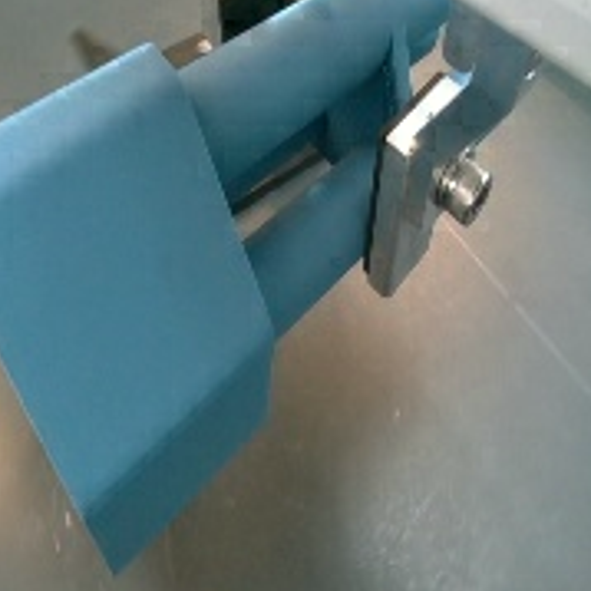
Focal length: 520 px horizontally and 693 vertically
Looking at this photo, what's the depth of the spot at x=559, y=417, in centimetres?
It's 22.1 cm away.
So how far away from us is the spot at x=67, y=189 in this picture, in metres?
0.088 m.
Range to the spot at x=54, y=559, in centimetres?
I'd say 19.9 cm.
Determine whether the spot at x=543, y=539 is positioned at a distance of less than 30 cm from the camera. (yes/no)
Yes.
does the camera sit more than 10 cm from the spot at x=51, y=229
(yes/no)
No.
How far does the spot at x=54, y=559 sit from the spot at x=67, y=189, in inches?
approx 6.0 in
